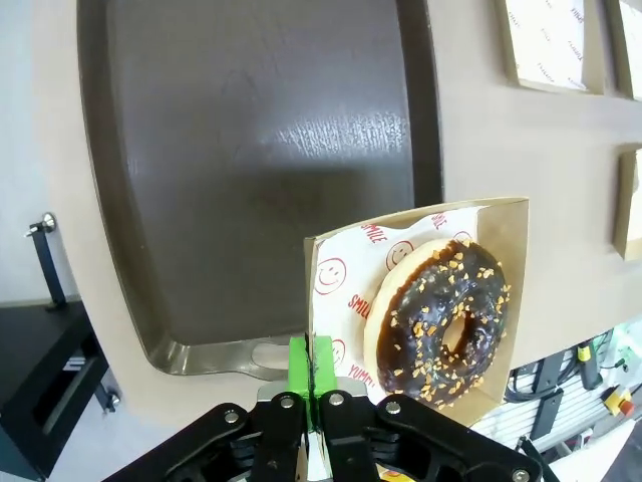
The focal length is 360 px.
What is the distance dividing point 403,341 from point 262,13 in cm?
26.5

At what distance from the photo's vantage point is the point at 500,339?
17.8 centimetres

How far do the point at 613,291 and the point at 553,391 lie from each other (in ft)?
1.194

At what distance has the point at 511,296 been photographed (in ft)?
0.619

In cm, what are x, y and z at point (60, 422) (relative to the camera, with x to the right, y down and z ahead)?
(-76.5, 52.0, 78.2)

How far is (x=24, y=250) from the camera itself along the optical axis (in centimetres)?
108.7

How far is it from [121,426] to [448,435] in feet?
5.891

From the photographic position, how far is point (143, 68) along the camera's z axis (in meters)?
0.254

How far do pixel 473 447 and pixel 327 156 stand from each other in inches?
9.97

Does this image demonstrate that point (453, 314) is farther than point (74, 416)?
No

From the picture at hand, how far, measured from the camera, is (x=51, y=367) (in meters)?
0.817

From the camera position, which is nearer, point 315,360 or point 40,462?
point 315,360

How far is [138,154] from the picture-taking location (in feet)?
0.905

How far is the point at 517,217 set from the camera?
178 millimetres

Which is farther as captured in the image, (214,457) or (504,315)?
(504,315)

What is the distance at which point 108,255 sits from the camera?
12.04 inches

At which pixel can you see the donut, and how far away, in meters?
(441, 316), 0.159 meters

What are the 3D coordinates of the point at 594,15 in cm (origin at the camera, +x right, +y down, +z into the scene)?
(29.3, -24.6, 24.7)
